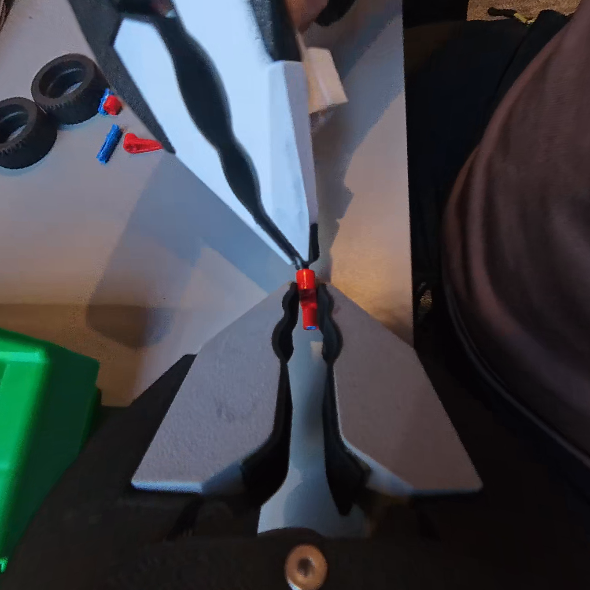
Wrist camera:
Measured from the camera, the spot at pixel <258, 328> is 10.5 cm away.
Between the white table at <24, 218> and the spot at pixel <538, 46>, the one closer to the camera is the white table at <24, 218>.
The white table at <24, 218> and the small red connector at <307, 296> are 18.2 cm apart.
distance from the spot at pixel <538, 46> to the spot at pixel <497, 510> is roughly 33.1 cm
